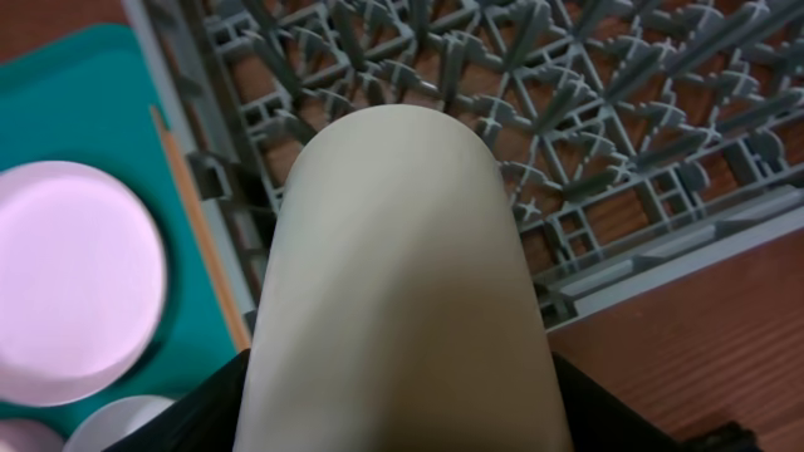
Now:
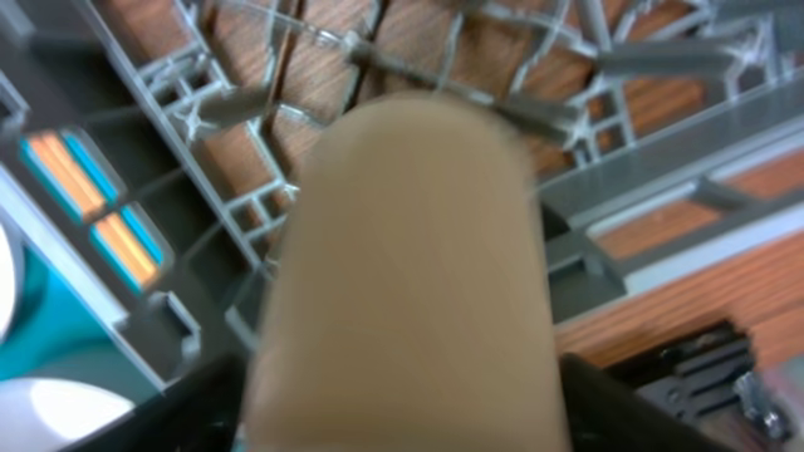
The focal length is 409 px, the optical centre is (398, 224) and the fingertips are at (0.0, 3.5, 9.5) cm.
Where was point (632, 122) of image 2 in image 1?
[594, 232]
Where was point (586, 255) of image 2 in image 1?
[555, 301]
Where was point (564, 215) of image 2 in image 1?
[546, 284]
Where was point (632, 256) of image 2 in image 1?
[582, 292]
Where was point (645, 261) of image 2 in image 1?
[589, 292]
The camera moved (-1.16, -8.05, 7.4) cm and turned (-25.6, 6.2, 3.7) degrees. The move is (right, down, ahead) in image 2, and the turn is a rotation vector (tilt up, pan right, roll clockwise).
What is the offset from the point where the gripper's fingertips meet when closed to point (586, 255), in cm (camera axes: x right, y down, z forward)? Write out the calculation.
Match in image 1: (555, 301)
Lens distortion: small
Without the rotation = (555, 301) rotated by (25.6, -6.2, -3.7) degrees = (507, 106)
Parallax in y = 106 - 255 = -149 px
Pixels from centre = 106 - 224 = -118 px
Depth = (focal length * move down - pixels from centre * move ahead) / parallax = (409 * (-8.05) - (-118) * 7.4) / (-149) = (-3292.45 - (-873.2)) / (-149) = -2419.25 / (-149) = 16.2 cm
Right of the camera = (x - centre x) * depth / focal length = (586 - 398) * 16.2 / 409 = 7.4 cm
Down from the camera = (y - centre y) * depth / focal length = (255 - 224) * 16.2 / 409 = 1.2 cm
Offset = (right, down, depth) - fingertips = (7.4, 1.2, 16.2) - (0.0, 3.5, 9.5) = (7.4, -2.3, 6.7) cm
Between the fingers? no
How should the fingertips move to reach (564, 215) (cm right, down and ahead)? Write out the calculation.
Match in image 1: (546, 284)
Lens distortion: small
Without the rotation = (546, 284) rotated by (25.6, -6.2, -3.7) degrees = (499, 89)
Parallax in y = 89 - 215 = -126 px
Pixels from centre = 89 - 224 = -135 px
Depth = (focal length * move down - pixels from centre * move ahead) / parallax = (409 * (-8.05) - (-135) * 7.4) / (-126) = (-3292.45 - (-999)) / (-126) = -2293.45 / (-126) = 18.2 cm
Right of the camera = (x - centre x) * depth / focal length = (564 - 398) * 18.2 / 409 = 7.4 cm
Down from the camera = (y - centre y) * depth / focal length = (215 - 224) * 18.2 / 409 = -0.4 cm
Offset = (right, down, depth) - fingertips = (7.4, -0.4, 18.2) - (0.0, 3.5, 9.5) = (7.4, -3.9, 8.7) cm
Between the fingers? no
